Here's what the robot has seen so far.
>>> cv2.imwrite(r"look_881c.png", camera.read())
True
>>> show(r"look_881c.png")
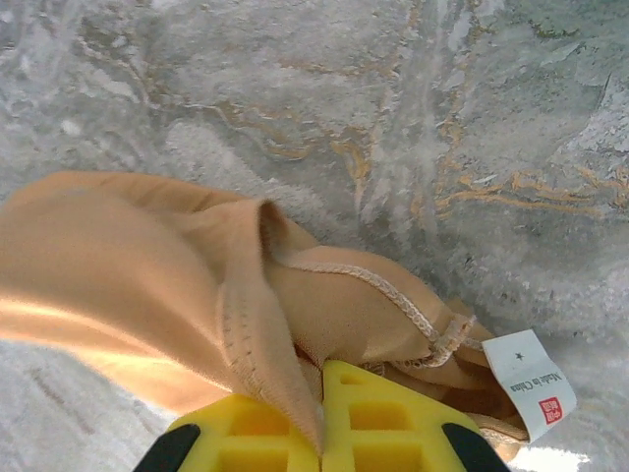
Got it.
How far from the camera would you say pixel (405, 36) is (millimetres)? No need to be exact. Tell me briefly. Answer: Somewhere near 192 millimetres.
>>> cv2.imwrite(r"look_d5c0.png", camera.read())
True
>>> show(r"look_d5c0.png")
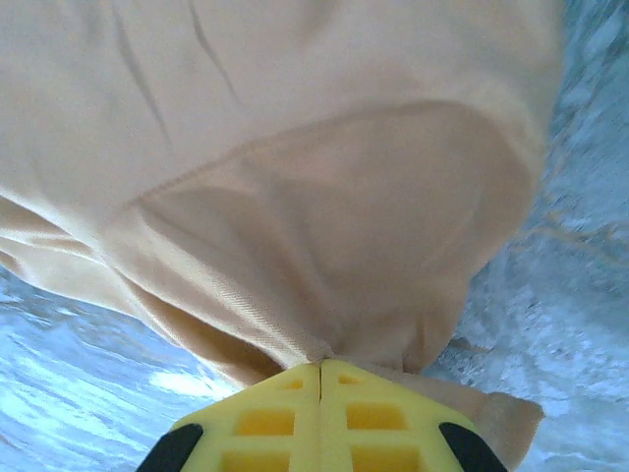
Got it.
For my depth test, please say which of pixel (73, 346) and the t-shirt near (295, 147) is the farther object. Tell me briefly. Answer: Pixel (73, 346), I'd say.
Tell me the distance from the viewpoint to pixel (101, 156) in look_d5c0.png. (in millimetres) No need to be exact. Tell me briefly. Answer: Pixel (101, 156) in look_d5c0.png sits about 154 millimetres away.
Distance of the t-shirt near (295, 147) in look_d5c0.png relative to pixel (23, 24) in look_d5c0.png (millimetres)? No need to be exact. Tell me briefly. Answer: About 125 millimetres, straight-line.
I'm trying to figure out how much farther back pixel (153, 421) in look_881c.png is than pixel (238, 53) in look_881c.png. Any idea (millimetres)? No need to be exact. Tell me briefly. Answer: 56 millimetres, approximately.
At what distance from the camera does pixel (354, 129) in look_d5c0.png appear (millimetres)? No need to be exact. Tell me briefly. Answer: Looks like 149 millimetres.
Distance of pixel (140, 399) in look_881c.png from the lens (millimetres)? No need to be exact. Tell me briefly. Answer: 312 millimetres.
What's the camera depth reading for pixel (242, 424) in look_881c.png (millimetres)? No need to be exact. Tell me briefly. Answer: The camera is 70 millimetres from pixel (242, 424) in look_881c.png.
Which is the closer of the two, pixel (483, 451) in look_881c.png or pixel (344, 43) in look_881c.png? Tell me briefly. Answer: Pixel (483, 451) in look_881c.png is closer to the camera.
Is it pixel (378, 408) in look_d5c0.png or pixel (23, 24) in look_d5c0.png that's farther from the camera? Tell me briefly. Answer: The farther one is pixel (23, 24) in look_d5c0.png.
